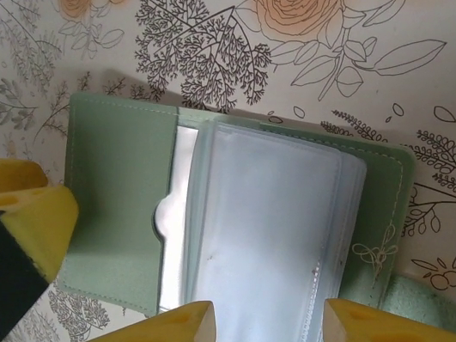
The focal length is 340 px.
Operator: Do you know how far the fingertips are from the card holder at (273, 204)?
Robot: 44 mm.
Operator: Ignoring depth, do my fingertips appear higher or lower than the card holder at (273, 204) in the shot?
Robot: Lower.
